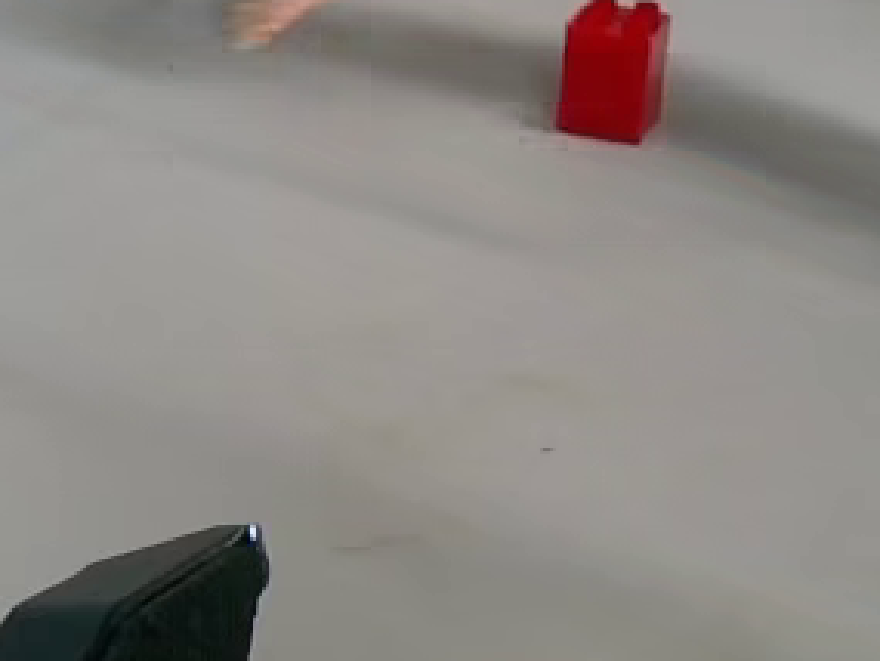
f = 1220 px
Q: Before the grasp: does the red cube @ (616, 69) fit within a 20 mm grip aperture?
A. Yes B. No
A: B
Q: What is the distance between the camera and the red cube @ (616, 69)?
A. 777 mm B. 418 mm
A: B
